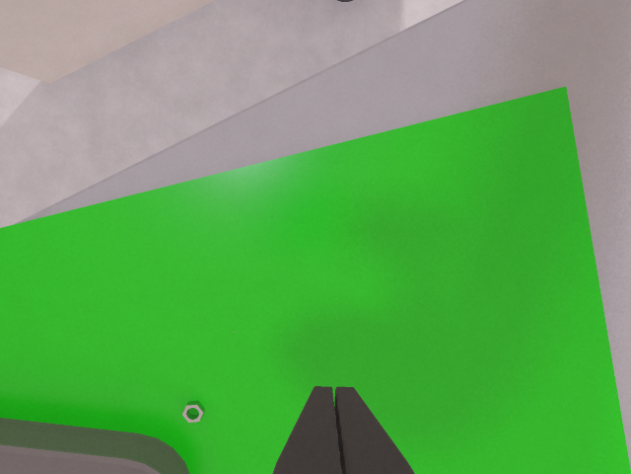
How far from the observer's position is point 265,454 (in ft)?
1.259

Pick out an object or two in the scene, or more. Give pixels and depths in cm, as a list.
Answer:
- nut (193, 417): 37.4 cm

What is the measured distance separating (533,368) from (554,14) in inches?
9.69

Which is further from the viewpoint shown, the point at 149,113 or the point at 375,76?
the point at 149,113

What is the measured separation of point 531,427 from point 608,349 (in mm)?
80

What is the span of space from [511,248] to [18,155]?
1146 millimetres

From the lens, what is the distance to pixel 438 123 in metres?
0.355

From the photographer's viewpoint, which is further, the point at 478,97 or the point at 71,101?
the point at 71,101

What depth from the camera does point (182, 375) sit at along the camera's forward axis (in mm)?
373

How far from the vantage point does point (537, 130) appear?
0.358 metres

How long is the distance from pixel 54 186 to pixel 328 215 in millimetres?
1019

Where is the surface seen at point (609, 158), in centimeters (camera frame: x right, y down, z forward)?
(20.4, -5.4, 36.4)

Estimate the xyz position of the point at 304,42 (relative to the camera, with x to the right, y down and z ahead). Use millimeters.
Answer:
(-25, -428, 1160)

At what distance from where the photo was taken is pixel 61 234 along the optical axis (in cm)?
35.5

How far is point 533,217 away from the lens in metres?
0.367

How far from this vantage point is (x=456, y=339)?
0.377 m

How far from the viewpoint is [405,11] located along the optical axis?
1159mm
